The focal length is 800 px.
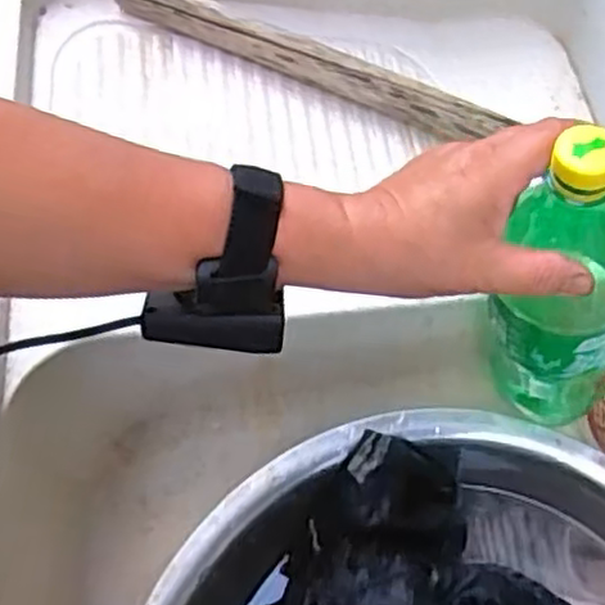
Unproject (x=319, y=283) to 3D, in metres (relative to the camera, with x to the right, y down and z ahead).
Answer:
(0.008, -0.010, 0.378)

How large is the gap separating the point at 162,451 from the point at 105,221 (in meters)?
0.360

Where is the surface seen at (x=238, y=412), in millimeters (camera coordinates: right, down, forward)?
(-49, 83, 670)

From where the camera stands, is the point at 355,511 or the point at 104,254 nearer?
the point at 104,254

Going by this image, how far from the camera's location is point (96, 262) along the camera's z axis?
346 millimetres

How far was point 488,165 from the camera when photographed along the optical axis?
14.20 inches

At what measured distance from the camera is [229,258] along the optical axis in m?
0.358

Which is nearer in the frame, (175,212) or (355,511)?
(175,212)

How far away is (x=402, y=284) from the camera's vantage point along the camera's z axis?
37.3 centimetres

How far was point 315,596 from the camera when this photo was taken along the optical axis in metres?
0.555

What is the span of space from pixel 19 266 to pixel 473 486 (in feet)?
1.295

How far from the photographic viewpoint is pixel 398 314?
0.570 meters

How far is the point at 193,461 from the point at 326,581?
0.161m

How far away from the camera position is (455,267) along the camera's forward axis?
1.196ft

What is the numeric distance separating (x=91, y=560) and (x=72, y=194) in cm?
39.5

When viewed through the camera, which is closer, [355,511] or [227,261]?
[227,261]

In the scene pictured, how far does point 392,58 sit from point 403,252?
0.440m

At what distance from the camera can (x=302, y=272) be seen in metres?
0.370

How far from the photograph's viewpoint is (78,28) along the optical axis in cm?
66.7

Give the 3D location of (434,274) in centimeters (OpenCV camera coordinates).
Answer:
(6.1, -1.4, 36.7)

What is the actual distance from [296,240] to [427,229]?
59 mm
